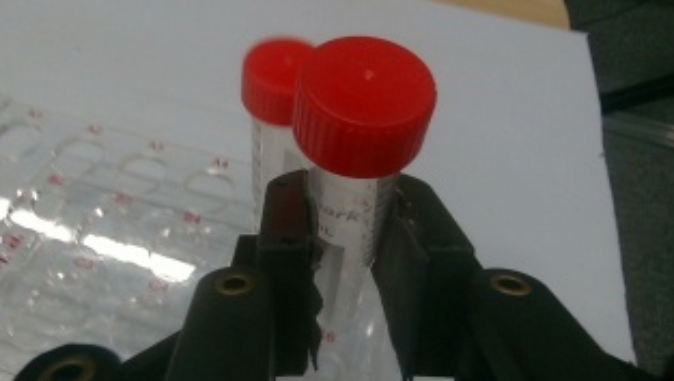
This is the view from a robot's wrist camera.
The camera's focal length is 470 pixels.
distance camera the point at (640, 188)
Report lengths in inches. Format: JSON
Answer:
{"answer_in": 46.6}
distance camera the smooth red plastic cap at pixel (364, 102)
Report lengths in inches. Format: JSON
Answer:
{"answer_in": 2.1}
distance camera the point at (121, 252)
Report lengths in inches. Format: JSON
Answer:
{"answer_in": 5.3}
